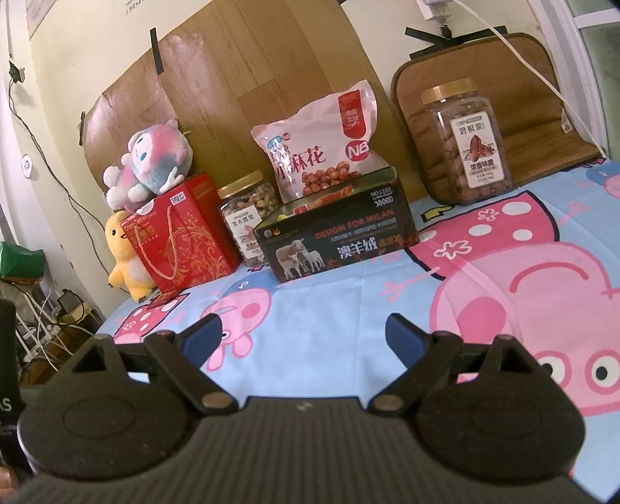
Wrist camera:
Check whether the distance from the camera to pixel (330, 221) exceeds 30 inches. No
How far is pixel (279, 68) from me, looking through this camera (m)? 0.459 metres, roughly.
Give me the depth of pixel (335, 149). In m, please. 0.449 metres or so.
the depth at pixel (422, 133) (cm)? I'd say 45.2 centimetres.
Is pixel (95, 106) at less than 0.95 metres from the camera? Yes
